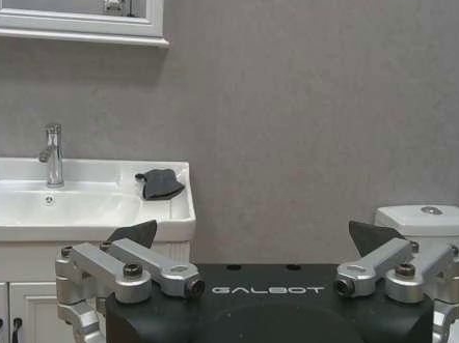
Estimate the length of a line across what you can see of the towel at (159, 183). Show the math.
True size ≈ 10.5 cm
Opposite edges: (142, 189), (176, 179)
Apparent size = √((176 − 142)² + (189 − 179)²) = 35 px
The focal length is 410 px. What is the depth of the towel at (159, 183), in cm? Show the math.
Distance = focal length × true size ÷ apparent size = 410 × 10.5 ÷ 35 = 123.0 cm
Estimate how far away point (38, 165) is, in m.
1.25
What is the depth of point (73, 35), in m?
1.12
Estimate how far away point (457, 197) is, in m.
1.53
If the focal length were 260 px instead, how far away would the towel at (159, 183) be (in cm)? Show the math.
Distance = focal length × true size ÷ apparent size = 260 × 10.5 ÷ 35 = 78.0 cm
